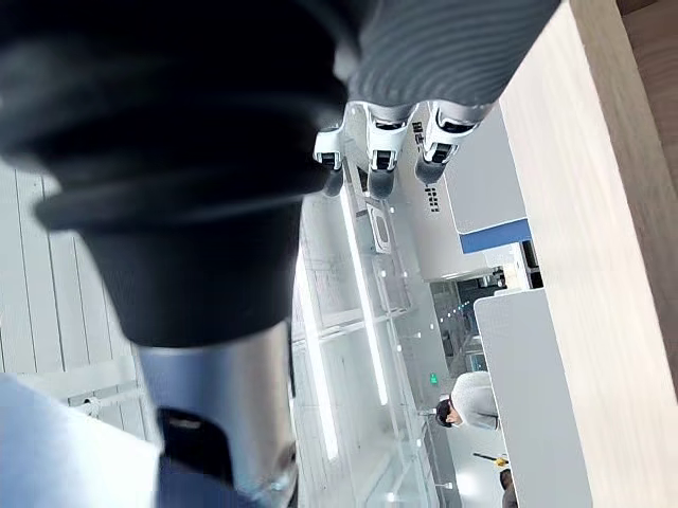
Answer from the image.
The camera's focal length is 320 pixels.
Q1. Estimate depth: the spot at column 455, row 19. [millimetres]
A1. 65 mm

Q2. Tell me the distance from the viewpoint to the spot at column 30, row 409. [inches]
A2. 3.3 in

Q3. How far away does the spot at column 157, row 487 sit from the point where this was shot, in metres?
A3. 0.083 m

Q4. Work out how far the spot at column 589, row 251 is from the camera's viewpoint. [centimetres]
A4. 18.1 cm

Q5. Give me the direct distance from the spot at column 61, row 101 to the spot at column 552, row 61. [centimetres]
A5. 22.2 cm

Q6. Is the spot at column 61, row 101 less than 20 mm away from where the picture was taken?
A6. no

